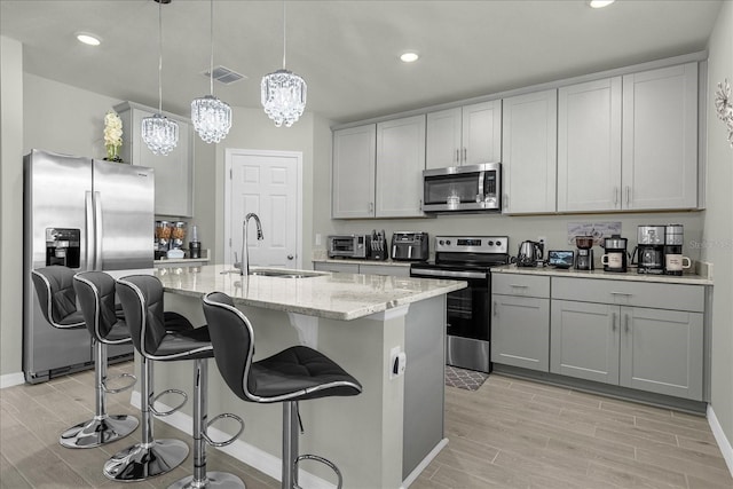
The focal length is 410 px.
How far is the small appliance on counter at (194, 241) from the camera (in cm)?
444.5
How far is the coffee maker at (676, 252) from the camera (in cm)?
295.7
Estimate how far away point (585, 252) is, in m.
3.354
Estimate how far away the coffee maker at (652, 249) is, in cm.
304.1
